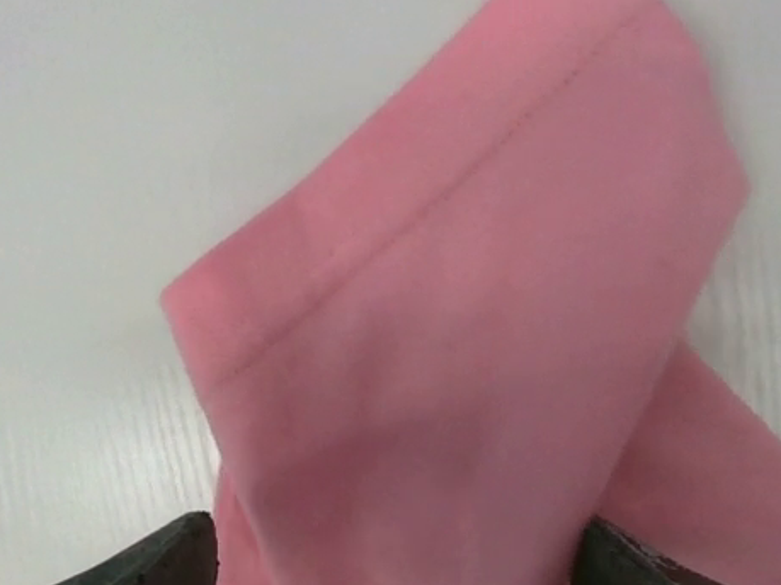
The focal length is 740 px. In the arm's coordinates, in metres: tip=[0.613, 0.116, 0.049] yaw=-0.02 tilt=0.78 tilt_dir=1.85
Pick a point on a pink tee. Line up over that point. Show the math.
Pink tee: at (448, 412)
Spot straight below the gripper: (406, 522)
Gap right in the image ≈ 0.009 m
Gap up in the image ≈ 0.024 m
Image right, in the arm's axes = (cos(yaw), sin(yaw)) = (cos(-0.02), sin(-0.02)) = (1.000, -0.020)
Image up, in the arm's axes = (-sin(yaw), cos(yaw)) = (0.020, 1.000)
Move = gap right × image right + gap up × image up = 0.009 × (1.000, -0.020) + 0.024 × (0.020, 1.000) = (0.009, 0.024) m
New position = tip + move = (0.613, 0.116) + (0.009, 0.024) = (0.622, 0.140) m
Distance to move = √(0.009² + 0.024²) = 0.026 m
Already lined up (within 0.02 m)? 0.026 ≥ 0.02, so no
